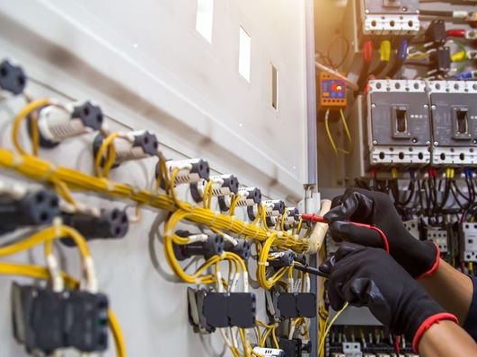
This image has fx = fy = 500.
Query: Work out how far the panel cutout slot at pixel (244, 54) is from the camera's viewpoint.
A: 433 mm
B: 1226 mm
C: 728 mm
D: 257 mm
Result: C: 728 mm
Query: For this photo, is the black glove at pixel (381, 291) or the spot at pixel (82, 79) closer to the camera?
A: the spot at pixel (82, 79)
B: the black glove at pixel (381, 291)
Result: A: the spot at pixel (82, 79)
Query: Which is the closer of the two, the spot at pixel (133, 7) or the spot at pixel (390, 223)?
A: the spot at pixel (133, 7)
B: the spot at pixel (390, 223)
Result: A: the spot at pixel (133, 7)
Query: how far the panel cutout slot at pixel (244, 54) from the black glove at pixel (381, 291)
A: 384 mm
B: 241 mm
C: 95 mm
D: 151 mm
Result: A: 384 mm
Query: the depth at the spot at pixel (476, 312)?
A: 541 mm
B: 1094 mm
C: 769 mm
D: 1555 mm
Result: C: 769 mm
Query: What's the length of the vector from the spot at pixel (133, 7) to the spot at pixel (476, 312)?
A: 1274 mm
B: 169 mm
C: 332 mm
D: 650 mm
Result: D: 650 mm
